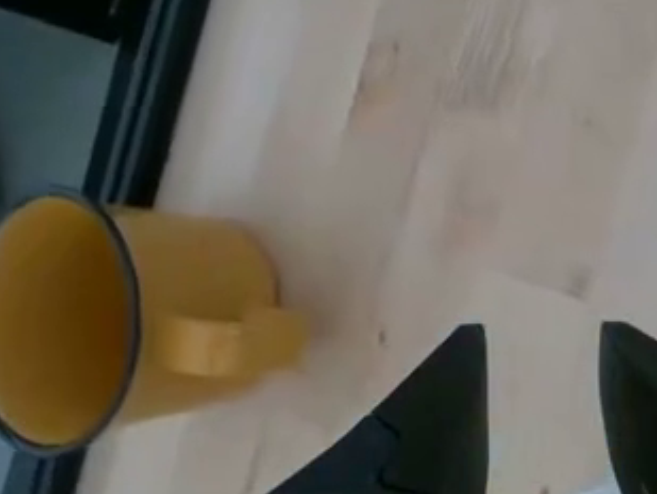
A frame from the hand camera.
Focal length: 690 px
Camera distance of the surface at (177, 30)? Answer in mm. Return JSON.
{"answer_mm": 392}

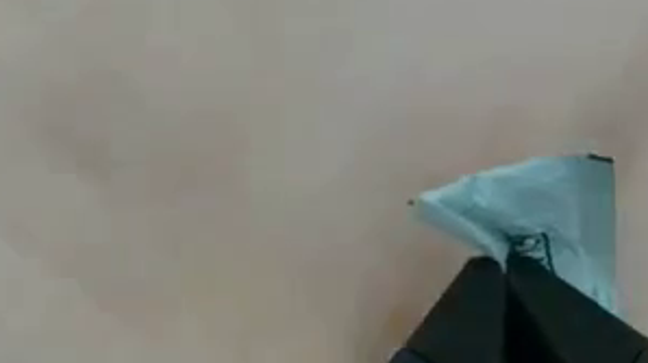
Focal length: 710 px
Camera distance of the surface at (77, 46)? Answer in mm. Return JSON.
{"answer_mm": 145}

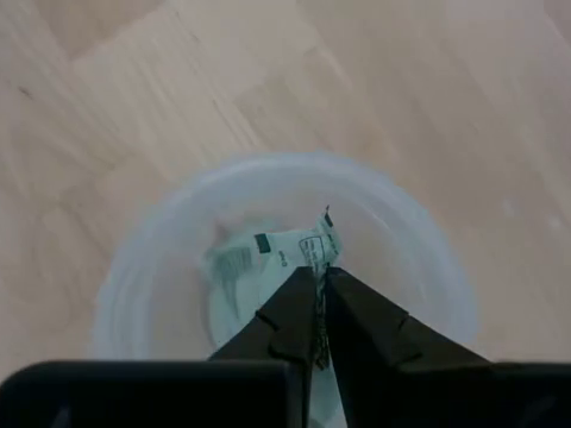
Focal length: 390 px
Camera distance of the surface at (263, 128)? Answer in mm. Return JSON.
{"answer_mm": 166}

